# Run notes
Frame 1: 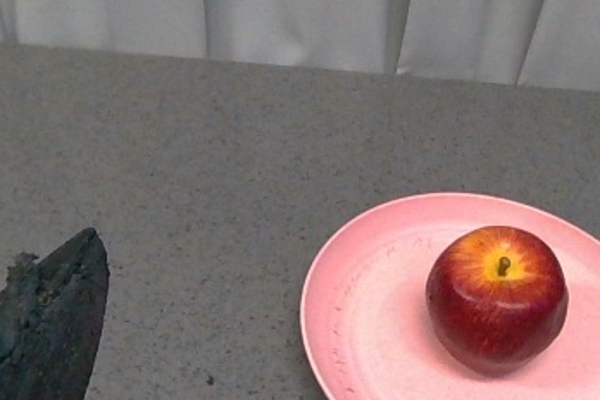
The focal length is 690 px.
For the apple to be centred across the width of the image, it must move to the left.
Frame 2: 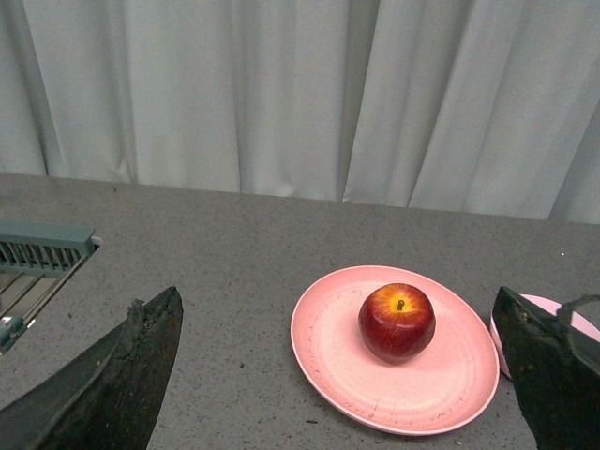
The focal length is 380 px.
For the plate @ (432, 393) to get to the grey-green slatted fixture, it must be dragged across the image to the left.
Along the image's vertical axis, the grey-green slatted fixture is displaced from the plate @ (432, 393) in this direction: up.
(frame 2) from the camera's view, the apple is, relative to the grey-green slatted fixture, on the right.
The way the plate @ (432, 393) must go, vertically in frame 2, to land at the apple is up.
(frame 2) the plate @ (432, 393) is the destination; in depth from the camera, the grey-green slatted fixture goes closer
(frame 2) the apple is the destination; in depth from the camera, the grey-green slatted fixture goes closer
